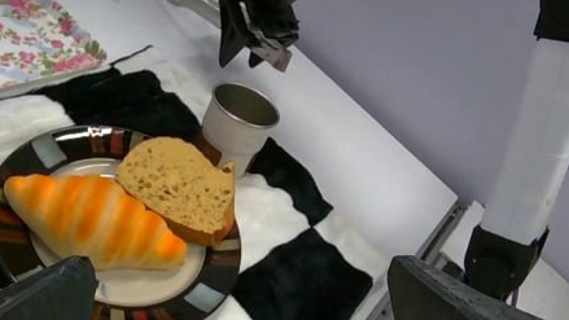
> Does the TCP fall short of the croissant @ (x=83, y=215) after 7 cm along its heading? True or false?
true
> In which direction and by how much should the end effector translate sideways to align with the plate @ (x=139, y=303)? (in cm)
9.2 cm left
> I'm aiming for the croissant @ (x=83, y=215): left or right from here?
left
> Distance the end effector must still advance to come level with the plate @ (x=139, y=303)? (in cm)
12.2 cm
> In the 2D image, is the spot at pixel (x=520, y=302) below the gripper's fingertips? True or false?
true
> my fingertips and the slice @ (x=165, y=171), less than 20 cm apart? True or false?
false
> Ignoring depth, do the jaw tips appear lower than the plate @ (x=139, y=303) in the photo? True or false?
false
